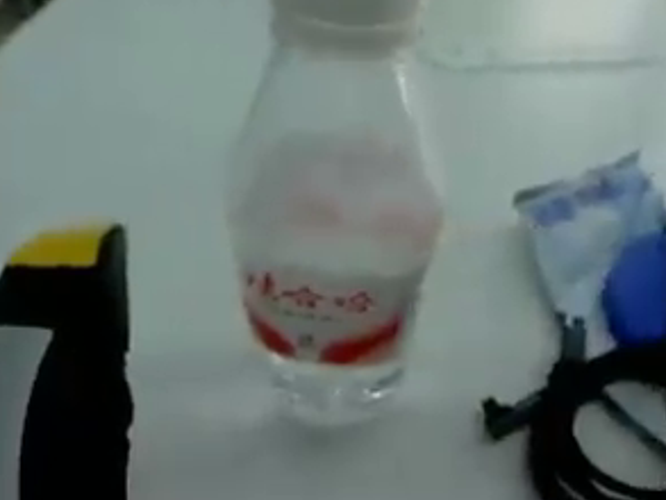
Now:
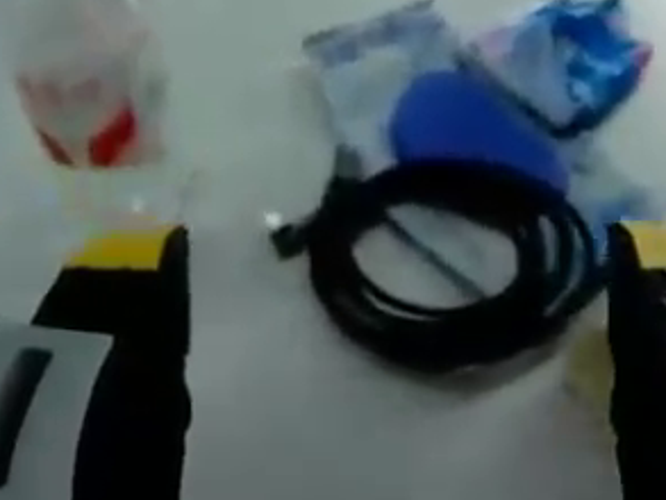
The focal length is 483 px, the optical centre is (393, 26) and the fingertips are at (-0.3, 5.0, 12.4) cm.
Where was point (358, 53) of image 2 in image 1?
[571, 212]
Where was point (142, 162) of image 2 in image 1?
[384, 359]
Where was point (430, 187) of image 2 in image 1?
[650, 365]
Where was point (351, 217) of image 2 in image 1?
[571, 397]
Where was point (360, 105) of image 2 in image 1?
[576, 270]
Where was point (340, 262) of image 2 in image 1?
[560, 444]
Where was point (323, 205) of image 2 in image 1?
[546, 386]
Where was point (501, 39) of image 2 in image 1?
out of view
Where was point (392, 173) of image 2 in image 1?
[615, 353]
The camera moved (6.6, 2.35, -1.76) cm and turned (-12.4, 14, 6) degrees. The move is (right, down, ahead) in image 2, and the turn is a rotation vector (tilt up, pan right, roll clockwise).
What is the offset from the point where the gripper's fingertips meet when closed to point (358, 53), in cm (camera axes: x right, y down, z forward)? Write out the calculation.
Same point in image 1: (571, 212)
Lens distortion: too large to triangulate
Depth ≈ 29.6 cm
Right of the camera = (x - centre x) * depth / focal length = (358 - 393) * 29.6 / 483 = -2.1 cm
Down from the camera = (y - centre y) * depth / focal length = (53 - 26) * 29.6 / 483 = 1.7 cm
From the fingertips = (right, down, depth) - fingertips = (-2.1, 1.7, 29.6) - (-0.3, 5.0, 12.4) = (-1.8, -3.3, 17.2) cm
Would the fingertips close on that exact spot? no
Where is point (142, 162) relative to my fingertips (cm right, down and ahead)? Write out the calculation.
Same point in image 1: (384, 359)
Lens distortion: too large to triangulate
Depth ≈ 14.9 cm
Right of the camera ≈ -8.9 cm
Down from the camera ≈ 4.8 cm
From the fingertips = (right, down, depth) - fingertips = (-8.9, 4.8, 14.9) - (-0.3, 5.0, 12.4) = (-8.6, -0.2, 2.5) cm
Would the fingertips close on that exact spot? no
